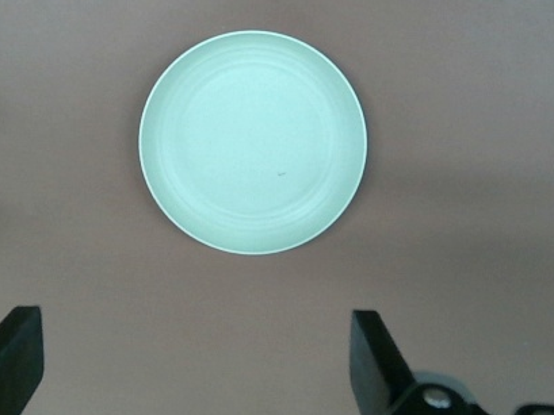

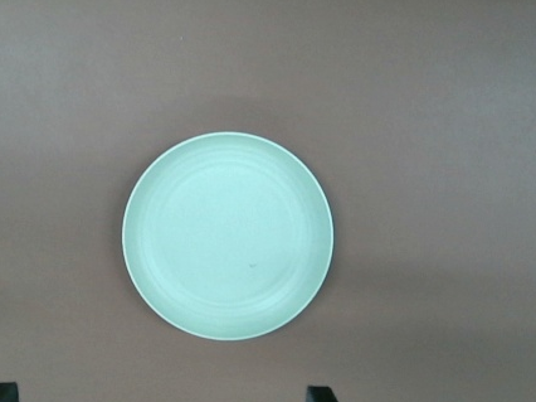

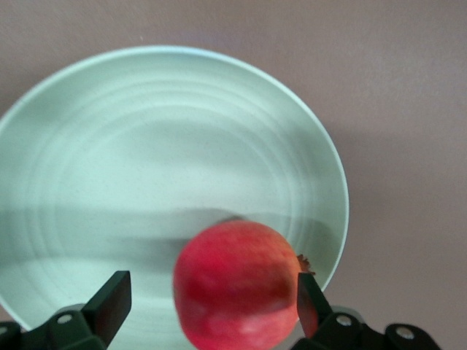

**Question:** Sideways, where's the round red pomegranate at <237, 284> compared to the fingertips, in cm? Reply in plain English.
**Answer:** To line the gripper up with the round red pomegranate at <237, 284>, it needs to move 1.2 cm right.

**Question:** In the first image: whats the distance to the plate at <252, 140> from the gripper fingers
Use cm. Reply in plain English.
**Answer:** The gap from the gripper tips to the plate at <252, 140> is around 38.5 cm.

